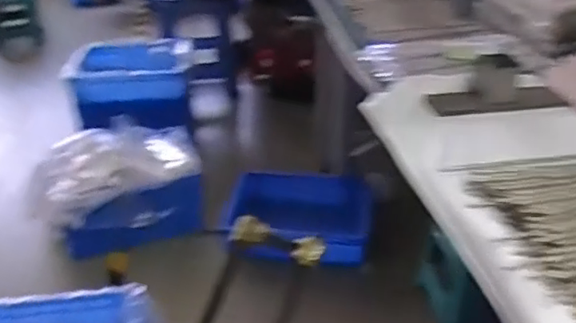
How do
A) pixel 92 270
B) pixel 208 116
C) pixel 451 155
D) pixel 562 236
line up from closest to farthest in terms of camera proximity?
pixel 562 236, pixel 451 155, pixel 92 270, pixel 208 116

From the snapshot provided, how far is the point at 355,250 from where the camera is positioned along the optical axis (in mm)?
1672

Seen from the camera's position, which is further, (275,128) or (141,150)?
(275,128)

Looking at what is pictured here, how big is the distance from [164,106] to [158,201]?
1.404ft

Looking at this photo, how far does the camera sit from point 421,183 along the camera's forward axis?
2.544ft

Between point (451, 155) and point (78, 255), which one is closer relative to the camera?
point (451, 155)

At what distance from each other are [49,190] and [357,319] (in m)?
0.858

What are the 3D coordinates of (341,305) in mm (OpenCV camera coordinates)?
(143, 384, 1660)

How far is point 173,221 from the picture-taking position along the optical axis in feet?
5.623

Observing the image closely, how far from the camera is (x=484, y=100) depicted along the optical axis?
0.894m

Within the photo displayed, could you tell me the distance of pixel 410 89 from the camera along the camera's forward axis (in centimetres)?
89.7

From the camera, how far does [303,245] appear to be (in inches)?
42.19

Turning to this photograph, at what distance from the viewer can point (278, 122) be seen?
258.6 centimetres

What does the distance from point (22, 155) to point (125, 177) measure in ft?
2.743

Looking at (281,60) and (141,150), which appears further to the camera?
(281,60)

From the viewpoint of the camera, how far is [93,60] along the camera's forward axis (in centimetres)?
199.5

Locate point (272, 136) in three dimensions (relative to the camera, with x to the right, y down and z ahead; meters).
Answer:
(-0.066, -0.103, 2.583)

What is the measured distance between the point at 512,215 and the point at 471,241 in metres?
0.051

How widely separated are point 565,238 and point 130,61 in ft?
5.470

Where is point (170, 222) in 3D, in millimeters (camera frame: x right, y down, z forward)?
(-324, 168, 1719)

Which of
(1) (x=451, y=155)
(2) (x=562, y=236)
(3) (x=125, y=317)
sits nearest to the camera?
(2) (x=562, y=236)

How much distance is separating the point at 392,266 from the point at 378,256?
0.046 m

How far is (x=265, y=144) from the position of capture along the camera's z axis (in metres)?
2.580
